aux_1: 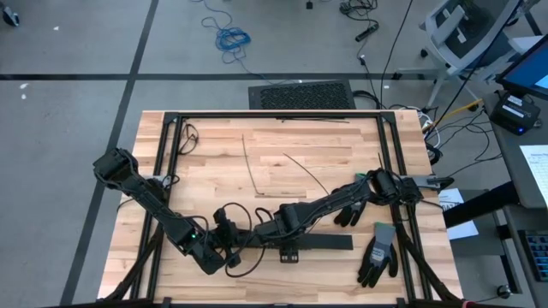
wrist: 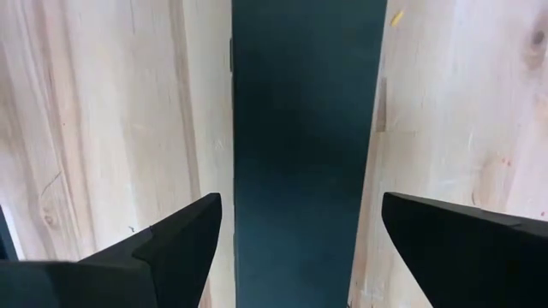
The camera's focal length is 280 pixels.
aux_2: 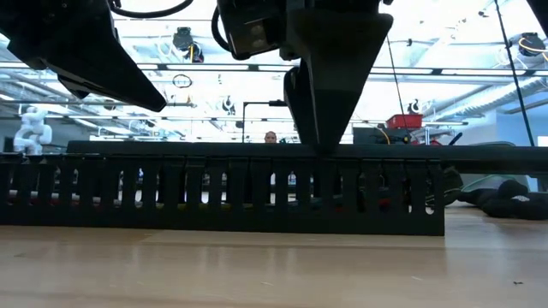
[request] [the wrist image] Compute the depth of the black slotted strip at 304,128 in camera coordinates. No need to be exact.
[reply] approximately 10 cm
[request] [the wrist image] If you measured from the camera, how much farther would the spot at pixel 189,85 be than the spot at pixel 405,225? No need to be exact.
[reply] approximately 6 cm
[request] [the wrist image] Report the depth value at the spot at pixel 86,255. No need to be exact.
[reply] approximately 19 cm
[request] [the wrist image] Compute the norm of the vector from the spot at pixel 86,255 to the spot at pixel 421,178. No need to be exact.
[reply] approximately 22 cm
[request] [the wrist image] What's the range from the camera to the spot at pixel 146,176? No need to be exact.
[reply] approximately 17 cm
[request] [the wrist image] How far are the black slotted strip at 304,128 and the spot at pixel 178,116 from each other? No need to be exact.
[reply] approximately 8 cm
